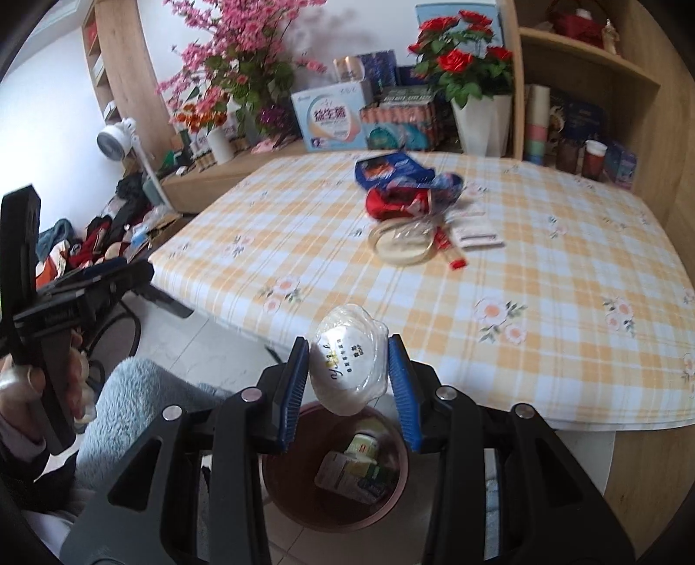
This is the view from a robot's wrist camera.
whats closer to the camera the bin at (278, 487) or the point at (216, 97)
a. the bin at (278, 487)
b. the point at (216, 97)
a.
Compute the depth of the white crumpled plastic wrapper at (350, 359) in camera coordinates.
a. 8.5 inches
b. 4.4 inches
b.
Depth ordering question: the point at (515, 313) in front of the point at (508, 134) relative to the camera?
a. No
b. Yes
b.
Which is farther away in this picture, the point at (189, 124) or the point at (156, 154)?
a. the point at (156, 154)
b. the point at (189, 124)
a.
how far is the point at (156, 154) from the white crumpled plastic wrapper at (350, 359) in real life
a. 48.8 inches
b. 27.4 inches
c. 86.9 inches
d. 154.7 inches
c.
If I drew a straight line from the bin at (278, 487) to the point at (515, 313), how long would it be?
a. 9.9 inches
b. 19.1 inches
b.
